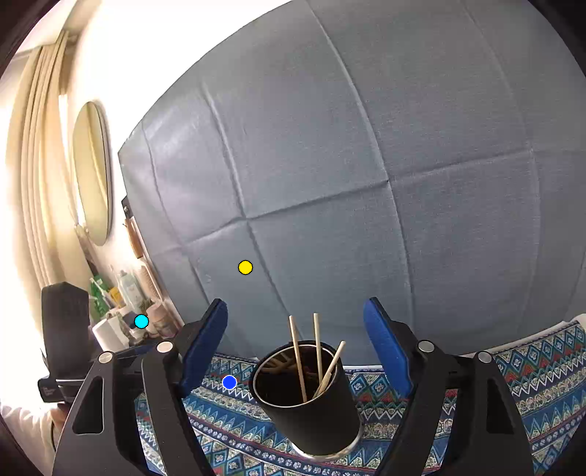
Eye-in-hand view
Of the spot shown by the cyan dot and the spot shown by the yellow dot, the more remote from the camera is the spot shown by the cyan dot.
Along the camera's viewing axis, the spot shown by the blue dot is 43 centimeters out.
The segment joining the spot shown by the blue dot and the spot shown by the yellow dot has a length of 29 centimeters.
